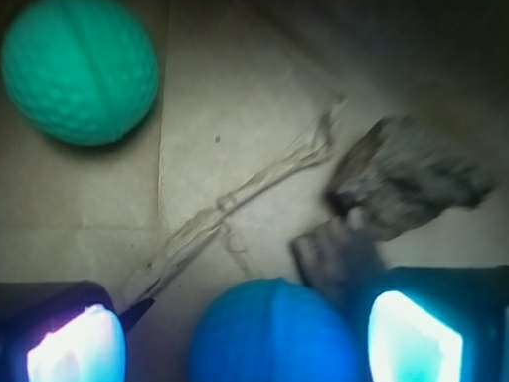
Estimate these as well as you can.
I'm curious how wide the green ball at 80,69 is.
about 4 centimeters
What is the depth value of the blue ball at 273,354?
about 6 centimeters
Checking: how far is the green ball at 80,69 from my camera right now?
about 7 centimeters
